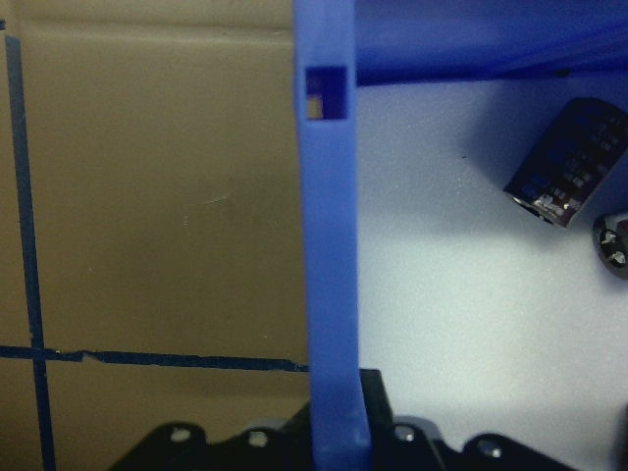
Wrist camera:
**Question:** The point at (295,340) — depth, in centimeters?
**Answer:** About 34.8 centimeters.

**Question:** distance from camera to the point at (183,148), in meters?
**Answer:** About 0.320 meters.

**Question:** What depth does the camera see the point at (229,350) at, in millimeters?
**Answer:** About 350 millimeters.

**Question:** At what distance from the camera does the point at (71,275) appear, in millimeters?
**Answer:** About 338 millimeters.

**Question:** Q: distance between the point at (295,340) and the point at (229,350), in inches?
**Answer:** About 2.1 inches.

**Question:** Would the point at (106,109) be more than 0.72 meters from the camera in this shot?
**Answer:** No.

